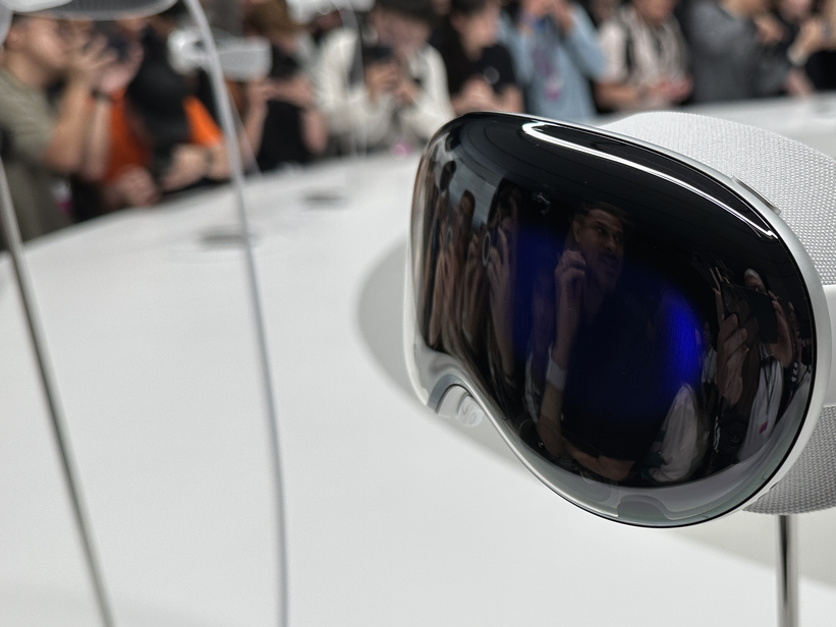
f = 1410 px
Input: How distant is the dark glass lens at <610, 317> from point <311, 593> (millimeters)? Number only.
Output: 289
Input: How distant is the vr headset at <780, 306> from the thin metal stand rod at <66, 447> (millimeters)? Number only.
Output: 312
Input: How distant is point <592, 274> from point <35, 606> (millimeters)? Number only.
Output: 380
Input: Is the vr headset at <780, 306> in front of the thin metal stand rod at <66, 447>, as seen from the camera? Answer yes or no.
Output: Yes.
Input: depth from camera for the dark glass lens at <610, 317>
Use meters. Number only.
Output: 0.409
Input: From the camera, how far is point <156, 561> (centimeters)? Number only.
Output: 66.6
